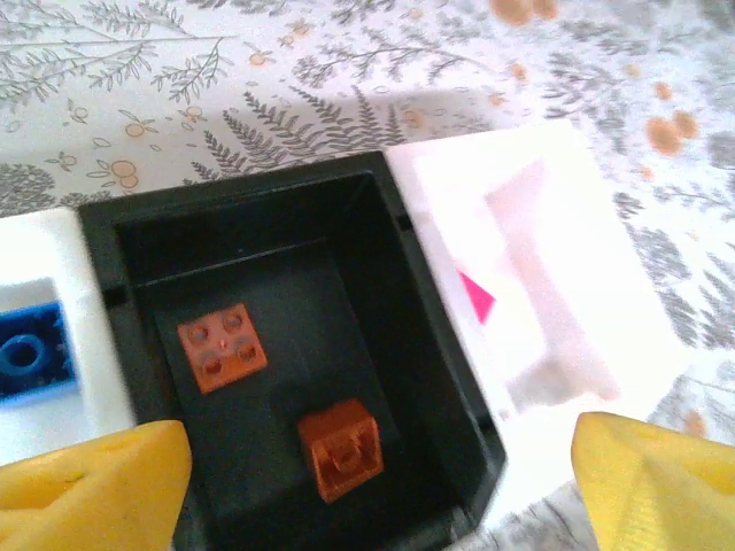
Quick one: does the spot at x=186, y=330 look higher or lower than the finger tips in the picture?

higher

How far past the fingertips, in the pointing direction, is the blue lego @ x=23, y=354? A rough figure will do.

66 millimetres

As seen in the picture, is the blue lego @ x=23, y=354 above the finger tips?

yes

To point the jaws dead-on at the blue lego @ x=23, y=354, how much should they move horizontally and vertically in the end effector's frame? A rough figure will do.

132 millimetres to the left / 26 millimetres down

